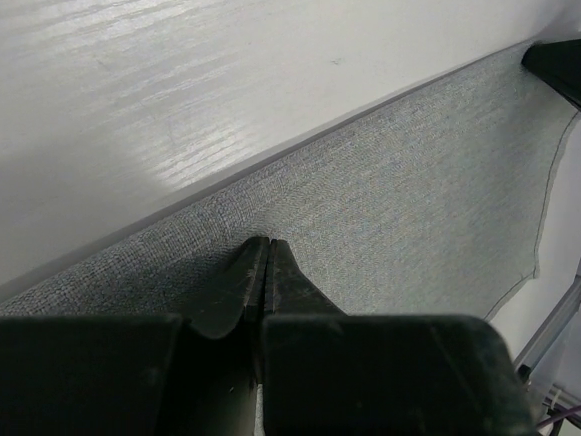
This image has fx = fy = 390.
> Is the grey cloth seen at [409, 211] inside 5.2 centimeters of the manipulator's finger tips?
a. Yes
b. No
b
